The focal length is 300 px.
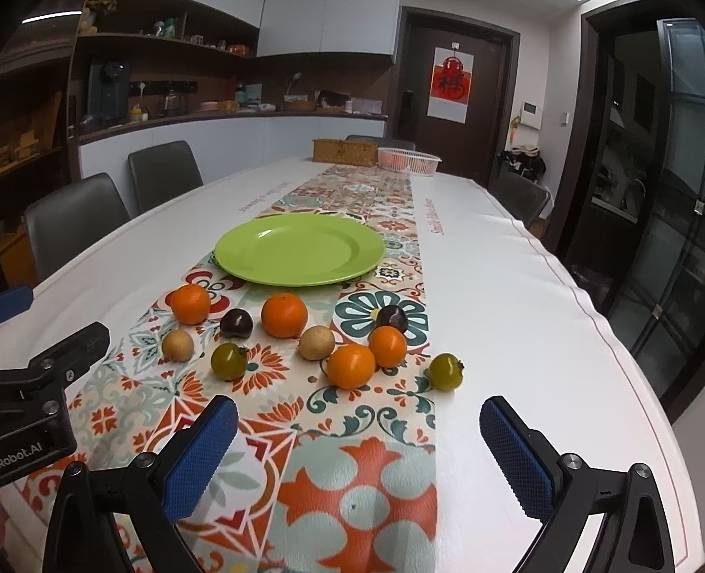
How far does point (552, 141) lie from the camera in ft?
5.341

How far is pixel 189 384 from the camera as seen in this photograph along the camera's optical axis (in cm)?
19.3

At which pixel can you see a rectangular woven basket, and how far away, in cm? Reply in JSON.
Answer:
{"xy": [344, 153], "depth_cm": 111.0}

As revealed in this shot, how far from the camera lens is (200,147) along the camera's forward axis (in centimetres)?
127.8

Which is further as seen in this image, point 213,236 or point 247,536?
point 213,236

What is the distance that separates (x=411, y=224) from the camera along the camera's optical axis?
53.8 cm

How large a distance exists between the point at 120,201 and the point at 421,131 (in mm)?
2263

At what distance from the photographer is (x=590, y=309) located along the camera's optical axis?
0.342 metres

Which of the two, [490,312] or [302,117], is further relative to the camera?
[302,117]

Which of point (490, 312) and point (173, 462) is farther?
point (490, 312)

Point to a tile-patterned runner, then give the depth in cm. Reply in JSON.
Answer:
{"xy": [355, 483], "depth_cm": 14.5}

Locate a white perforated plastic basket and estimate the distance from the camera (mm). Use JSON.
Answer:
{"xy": [409, 160], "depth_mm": 1073}

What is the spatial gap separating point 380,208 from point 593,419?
53.3 cm

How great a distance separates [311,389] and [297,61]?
2.536 metres

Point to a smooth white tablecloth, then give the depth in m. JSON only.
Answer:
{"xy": [509, 286], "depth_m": 0.369}

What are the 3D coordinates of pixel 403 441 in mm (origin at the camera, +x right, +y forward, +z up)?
(33, 172, -100)

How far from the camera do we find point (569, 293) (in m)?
0.381

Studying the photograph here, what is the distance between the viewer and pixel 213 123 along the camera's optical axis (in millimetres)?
1331

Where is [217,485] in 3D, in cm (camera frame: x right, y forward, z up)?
(-8.0, 13.1, -11.4)

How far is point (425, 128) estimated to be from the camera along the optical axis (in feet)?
7.263

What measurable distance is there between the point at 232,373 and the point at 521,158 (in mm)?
2336
